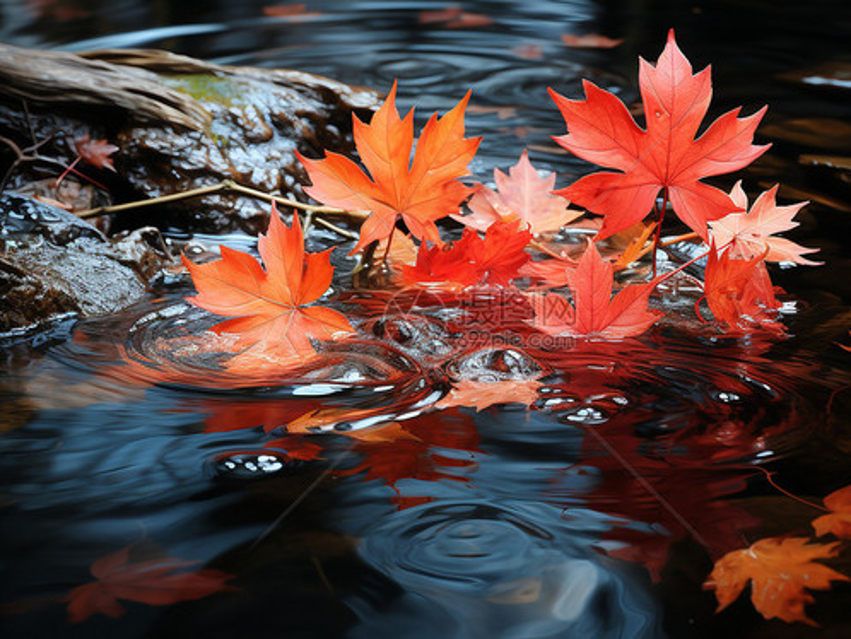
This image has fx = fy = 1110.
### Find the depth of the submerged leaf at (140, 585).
37.7 cm.

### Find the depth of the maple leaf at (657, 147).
47.5 cm.

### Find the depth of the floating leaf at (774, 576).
38.3 cm.

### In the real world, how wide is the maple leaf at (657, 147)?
8.9 cm.

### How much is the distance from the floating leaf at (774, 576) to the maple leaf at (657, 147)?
18.8 cm.

